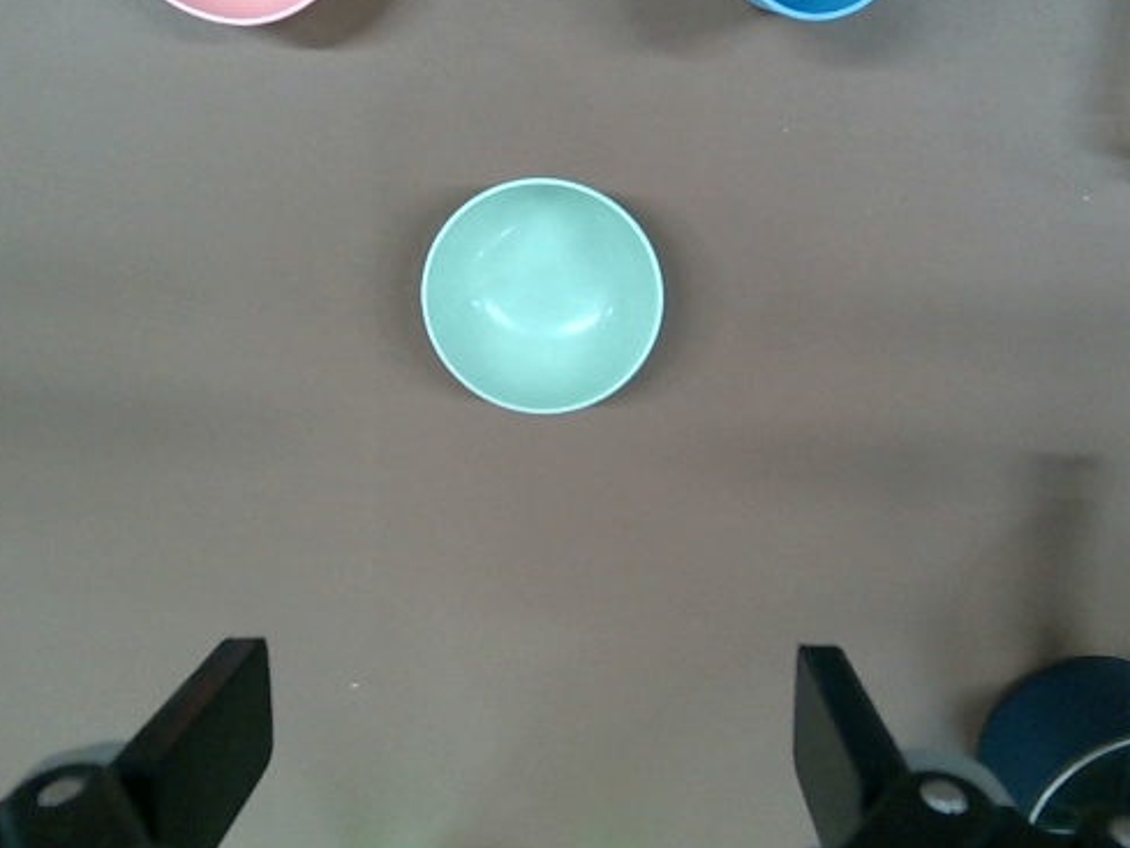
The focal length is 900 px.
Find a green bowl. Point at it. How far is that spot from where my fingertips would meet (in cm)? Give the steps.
Where the fingertips would meet: pixel (540, 664), depth ≈ 16.4 cm
Green bowl: pixel (539, 289), depth ≈ 55.0 cm
Ahead = object depth - fingertip depth = 55.0 - 16.4 = 38.6 cm
Right of the fingertips ≈ -2.6 cm
Down from the fingertips ≈ -9.0 cm
Distance = sqrt(ahead^2 + right^2 + down^2) = sqrt(38.6^2 + (-2.6)^2 + (-9.0)^2) = 39.7 cm
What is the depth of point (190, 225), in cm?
54.4
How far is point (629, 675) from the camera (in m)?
0.627
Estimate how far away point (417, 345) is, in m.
0.565
